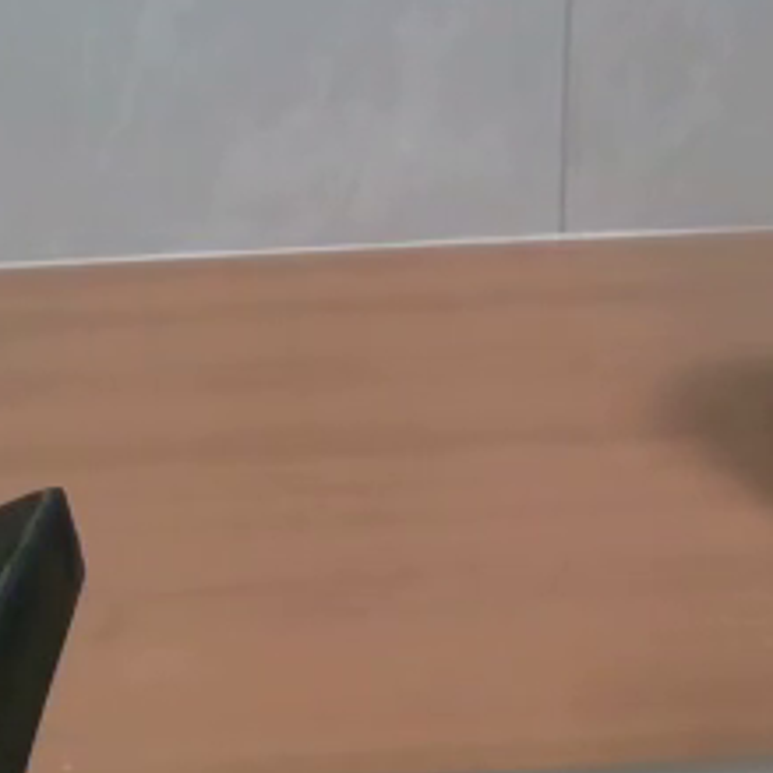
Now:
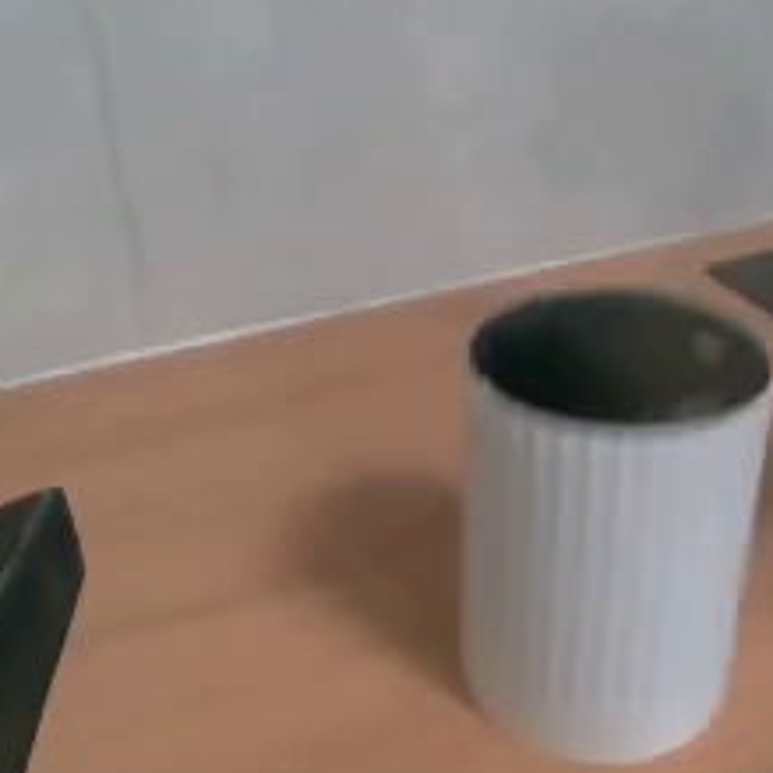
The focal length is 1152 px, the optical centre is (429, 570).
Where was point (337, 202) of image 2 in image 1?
out of view
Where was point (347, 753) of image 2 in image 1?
[705, 583]
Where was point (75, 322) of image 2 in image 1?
[498, 194]
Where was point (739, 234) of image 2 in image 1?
out of view
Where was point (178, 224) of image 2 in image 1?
[621, 104]
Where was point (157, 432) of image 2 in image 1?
[557, 297]
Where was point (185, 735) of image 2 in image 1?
[530, 534]
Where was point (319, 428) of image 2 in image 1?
[729, 315]
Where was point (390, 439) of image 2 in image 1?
out of view
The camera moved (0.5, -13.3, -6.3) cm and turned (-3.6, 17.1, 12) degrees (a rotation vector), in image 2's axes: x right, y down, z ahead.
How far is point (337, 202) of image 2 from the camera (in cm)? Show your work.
In image 1: out of view, so can't triangulate
Estimated depth: about 95.6 cm
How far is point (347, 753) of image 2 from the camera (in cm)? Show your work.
In image 1: (705, 583)
Lens distortion: small
Corrected for the turn = (705, 583) rotated by (3.6, -17.1, -12) degrees = (348, 490)
Shift in y = 490 - 753 = -263 px
Pixels from centre = 490 - 570 = -80 px
Depth = (focal length * move down - pixels from centre * move ahead) / shift = (1152 * (-13.3) - (-80) * (-6.3)) / (-263) = (-15321.6 - 504) / (-263) = -15825.6 / (-263) = 60.2 cm
